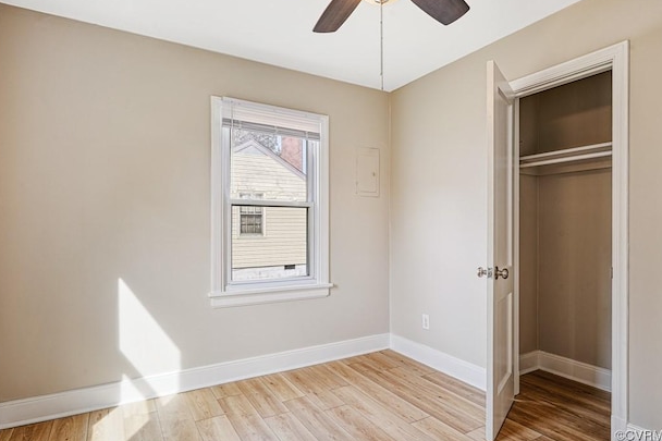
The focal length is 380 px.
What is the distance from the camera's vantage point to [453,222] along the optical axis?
3092 millimetres

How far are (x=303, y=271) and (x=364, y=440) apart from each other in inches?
60.2

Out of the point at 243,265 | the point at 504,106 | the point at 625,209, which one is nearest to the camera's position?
the point at 625,209

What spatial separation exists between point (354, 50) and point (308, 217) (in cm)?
141

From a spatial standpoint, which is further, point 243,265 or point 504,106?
point 243,265

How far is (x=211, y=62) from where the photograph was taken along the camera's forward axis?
2.91 meters

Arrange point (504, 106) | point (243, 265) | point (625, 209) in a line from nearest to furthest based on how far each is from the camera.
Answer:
point (625, 209) → point (504, 106) → point (243, 265)

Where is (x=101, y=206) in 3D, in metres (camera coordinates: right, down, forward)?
(-1.50, -0.09, 2.53)

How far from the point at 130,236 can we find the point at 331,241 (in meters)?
1.60

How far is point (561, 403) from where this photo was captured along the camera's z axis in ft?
8.45

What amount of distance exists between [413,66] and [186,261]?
2377 mm

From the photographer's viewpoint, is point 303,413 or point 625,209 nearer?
point 625,209

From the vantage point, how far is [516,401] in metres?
2.64

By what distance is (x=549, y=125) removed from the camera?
3.19 metres

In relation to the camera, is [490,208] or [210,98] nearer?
[490,208]

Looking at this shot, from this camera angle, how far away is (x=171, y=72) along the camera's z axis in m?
2.76

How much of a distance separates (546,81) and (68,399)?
11.9ft

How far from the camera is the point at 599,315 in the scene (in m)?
2.88

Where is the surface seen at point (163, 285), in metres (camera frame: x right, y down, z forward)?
(-1.18, 0.46, 2.72)

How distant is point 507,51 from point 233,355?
3009 millimetres

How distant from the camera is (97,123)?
252 cm

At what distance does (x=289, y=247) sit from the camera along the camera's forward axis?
3334 millimetres

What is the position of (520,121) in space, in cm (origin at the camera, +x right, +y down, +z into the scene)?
(157, -82, 316)
